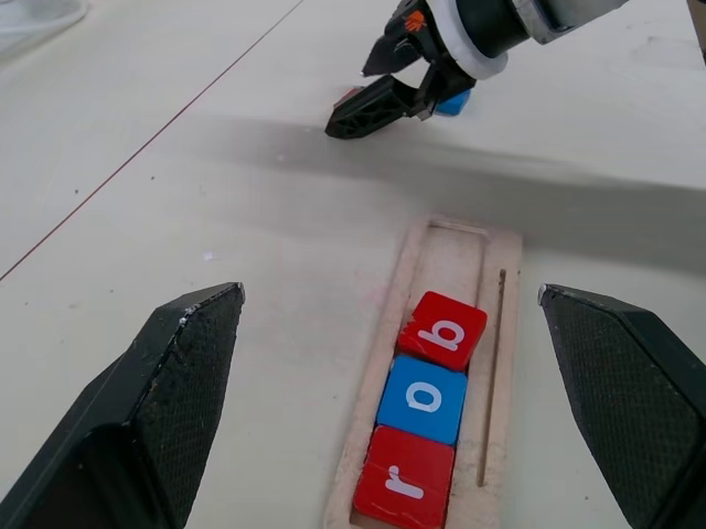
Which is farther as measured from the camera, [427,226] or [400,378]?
[427,226]

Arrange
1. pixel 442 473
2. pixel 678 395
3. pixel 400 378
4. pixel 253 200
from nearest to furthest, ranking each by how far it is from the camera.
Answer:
pixel 678 395, pixel 442 473, pixel 400 378, pixel 253 200

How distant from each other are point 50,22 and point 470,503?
512 mm

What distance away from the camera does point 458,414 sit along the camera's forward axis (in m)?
0.169

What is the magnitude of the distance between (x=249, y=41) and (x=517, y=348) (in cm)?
36.0

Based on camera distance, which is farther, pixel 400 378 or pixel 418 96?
pixel 418 96

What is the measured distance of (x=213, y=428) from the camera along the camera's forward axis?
82 millimetres

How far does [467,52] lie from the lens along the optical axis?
231mm

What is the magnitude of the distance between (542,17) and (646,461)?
216 mm

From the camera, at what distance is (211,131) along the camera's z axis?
0.999 ft

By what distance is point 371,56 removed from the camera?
27.9 centimetres

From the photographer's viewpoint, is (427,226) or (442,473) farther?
(427,226)

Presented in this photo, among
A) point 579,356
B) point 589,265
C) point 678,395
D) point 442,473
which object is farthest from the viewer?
point 589,265

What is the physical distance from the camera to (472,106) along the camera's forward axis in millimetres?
322

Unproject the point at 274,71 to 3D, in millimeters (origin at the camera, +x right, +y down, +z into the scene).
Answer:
(-67, -165, 359)

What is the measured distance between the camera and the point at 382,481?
154mm

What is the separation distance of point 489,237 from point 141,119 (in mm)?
261

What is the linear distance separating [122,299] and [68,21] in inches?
14.29

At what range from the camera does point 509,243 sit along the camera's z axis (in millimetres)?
232

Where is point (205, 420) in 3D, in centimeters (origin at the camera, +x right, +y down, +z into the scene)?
(-2.7, 2.8, 7.8)

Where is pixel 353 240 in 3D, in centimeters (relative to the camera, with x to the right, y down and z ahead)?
(0.0, -1.5, 23.6)

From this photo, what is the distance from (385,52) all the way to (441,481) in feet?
0.782

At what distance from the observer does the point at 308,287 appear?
0.710 feet
